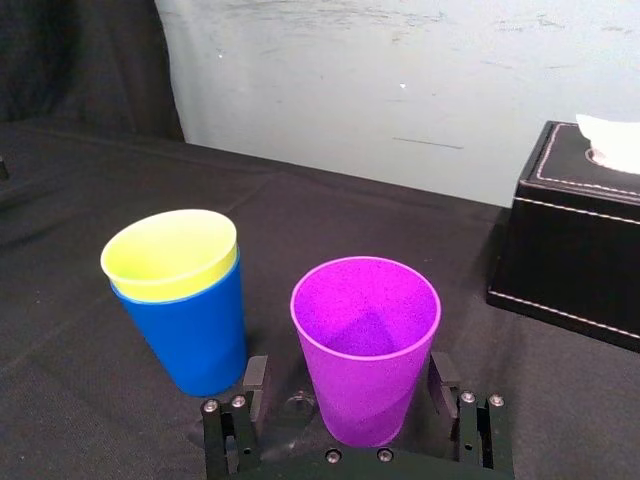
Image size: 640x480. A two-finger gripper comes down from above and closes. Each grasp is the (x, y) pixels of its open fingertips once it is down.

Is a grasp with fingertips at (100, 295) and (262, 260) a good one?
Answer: Yes

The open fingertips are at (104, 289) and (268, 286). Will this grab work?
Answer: Yes

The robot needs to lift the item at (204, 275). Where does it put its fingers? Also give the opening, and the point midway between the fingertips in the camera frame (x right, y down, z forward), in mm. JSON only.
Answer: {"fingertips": [[98, 316], [262, 264]], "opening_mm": 85, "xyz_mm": [-72, 22, 206]}

